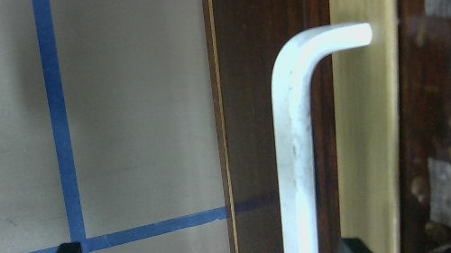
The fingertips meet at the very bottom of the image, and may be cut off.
### The white handle relative to the end effector axis, up/down, as seen from the wrist camera, in millimetres? Answer in JSON. Use signs: + is down.
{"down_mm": -77}

### How far does the white handle lie from the point of view of this shot, in millimetres? Answer in JSON.
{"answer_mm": 136}

### how far left-right is the white handle relative to the hand
Report lengths in millimetres. Answer in JSON. Positive means right.
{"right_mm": 31}

